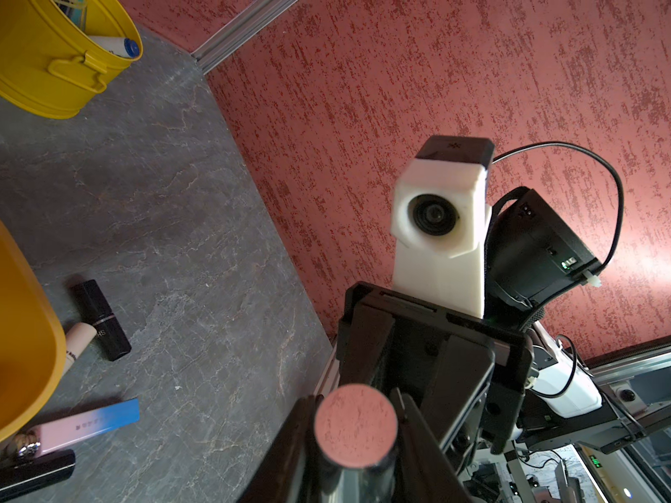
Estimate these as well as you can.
[request] Looking at this photo, what's the depth of the point at <323, 183> in centimeters?
[reply] 71 cm
[request] How far is the point at <216, 114> located from the point at <635, 148> in centimeters?
[reply] 88 cm
[request] Say which is nearer to the lens: the point at <450, 332> or the point at <399, 274>.
[reply] The point at <450, 332>
[request] What's the range from the camera to the point at <445, 35> in centimeters?
[reply] 58 cm
[request] distance from camera to the point at <216, 114> in centimeters?
[reply] 65 cm
[request] Less than 27 cm from the camera: is that where the point at <350, 81> is? Yes or no?
[reply] No
[request] Please report the distance between the lens and the point at <635, 148>. Give it in centimeters.
[reply] 53 cm
